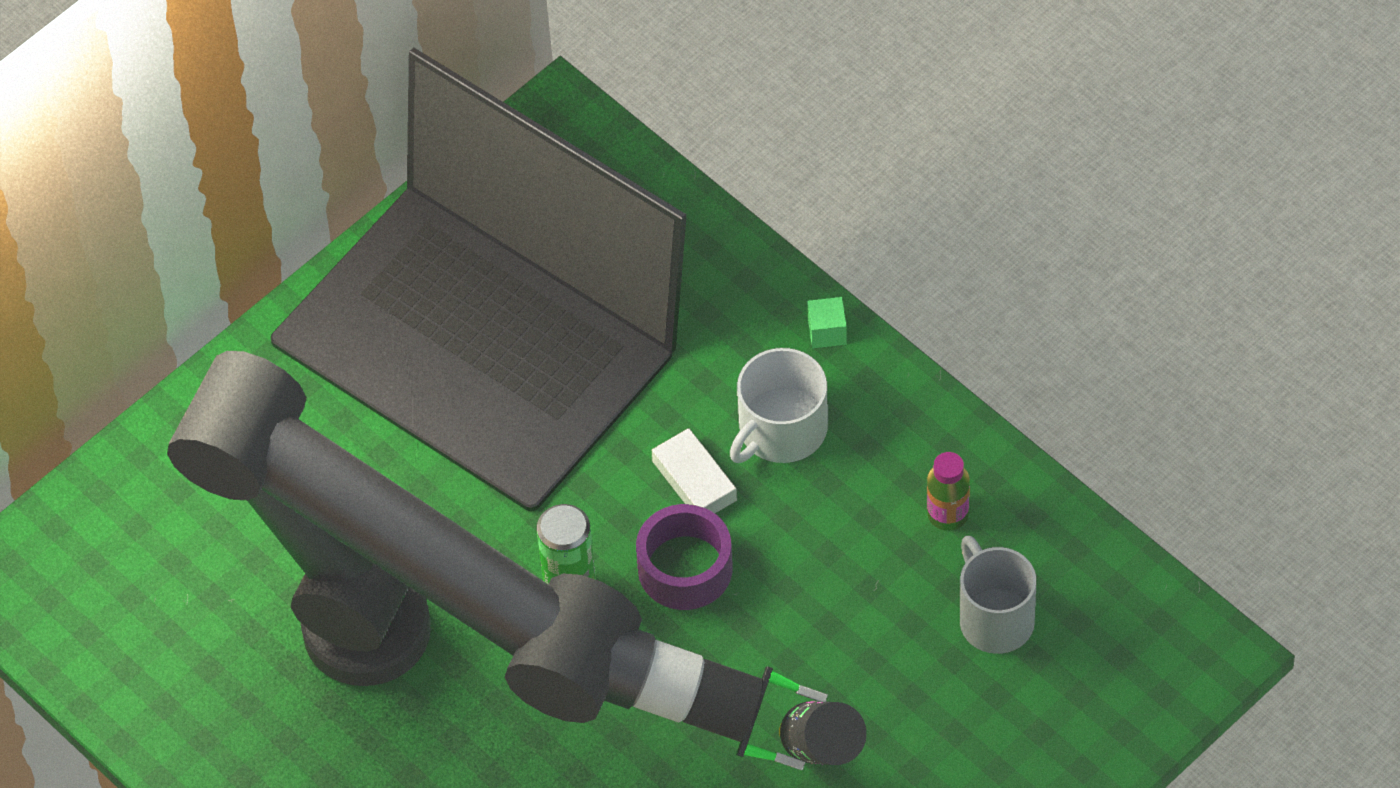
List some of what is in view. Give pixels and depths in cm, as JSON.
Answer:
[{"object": "bottle", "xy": [948, 492], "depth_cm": 529.7}, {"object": "laptop", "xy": [498, 293], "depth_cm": 551.2}]

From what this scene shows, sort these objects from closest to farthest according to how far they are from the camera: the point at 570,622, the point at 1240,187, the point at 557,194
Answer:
the point at 570,622
the point at 557,194
the point at 1240,187

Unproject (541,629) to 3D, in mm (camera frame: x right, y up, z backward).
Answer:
(-152, -225, -5033)

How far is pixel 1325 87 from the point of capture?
6.632m

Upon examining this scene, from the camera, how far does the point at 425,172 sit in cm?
554.5

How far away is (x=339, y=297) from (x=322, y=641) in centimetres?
42.6

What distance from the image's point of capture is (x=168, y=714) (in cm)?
527.6

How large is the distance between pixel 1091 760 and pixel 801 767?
312 mm

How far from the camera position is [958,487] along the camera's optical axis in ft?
17.377

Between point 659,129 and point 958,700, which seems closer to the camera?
point 958,700

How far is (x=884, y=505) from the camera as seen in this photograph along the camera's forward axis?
211.61 inches

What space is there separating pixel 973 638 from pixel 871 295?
127.4 centimetres

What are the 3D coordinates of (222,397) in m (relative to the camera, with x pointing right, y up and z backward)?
(-0.455, -0.003, -5.017)

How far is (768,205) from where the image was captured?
6.567 metres

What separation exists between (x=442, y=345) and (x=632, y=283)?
215 millimetres

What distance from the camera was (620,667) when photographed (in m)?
5.041

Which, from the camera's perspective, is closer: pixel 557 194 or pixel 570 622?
pixel 570 622

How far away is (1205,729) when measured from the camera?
5.226 m
